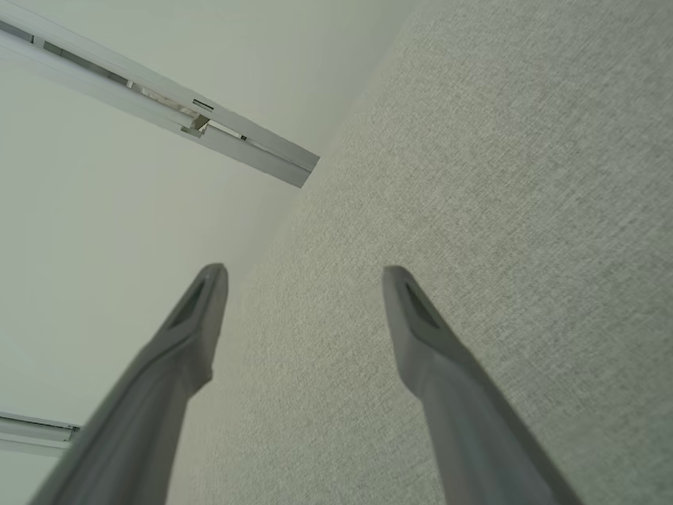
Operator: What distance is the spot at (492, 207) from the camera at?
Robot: 19.6cm, roughly.
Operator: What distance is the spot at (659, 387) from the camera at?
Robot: 12.6cm, roughly.
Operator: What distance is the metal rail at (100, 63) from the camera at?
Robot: 57.1cm, roughly.
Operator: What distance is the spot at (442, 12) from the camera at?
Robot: 30.2cm, roughly.
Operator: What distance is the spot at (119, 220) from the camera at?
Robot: 73.2cm, roughly.
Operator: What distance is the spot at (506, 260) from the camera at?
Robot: 18.0cm, roughly.
